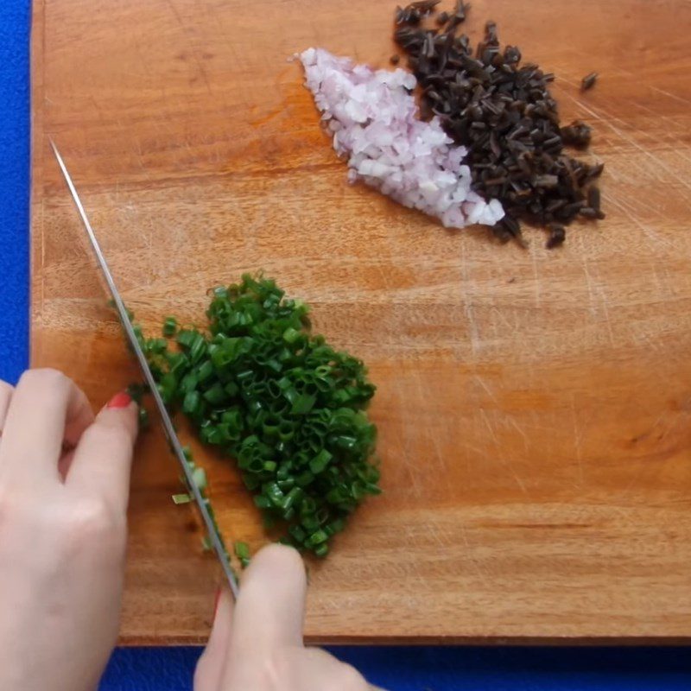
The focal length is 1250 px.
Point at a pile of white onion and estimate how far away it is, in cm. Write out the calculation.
Pixel: (393, 140)
Edge pixels: (305, 52), (491, 225)
Size in the image = √((491 - 305)² + (225 - 52)²) = 254 px
Actual size ≈ 8.8 cm
Depth = focal length × actual size / size in the image = 1250 × 8.8 / 254 = 43.3 cm
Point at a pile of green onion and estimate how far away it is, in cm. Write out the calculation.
Pixel: (275, 408)
Edge pixels: (211, 291), (348, 514)
Size in the image = √((348 - 211)² + (514 - 291)²) = 262 px
Actual size ≈ 8.6 cm
Depth = focal length × actual size / size in the image = 1250 × 8.6 / 262 = 41.0 cm
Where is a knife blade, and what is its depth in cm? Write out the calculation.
Pixel: (154, 388)
Edge pixels: (53, 142), (237, 595)
Size in the image = √((237 - 53)² + (595 - 142)²) = 489 px
Actual size ≈ 15.7 cm
Depth = focal length × actual size / size in the image = 1250 × 15.7 / 489 = 40.1 cm
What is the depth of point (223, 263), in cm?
43.3
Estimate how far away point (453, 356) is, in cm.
43.0
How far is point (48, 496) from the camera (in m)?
0.360
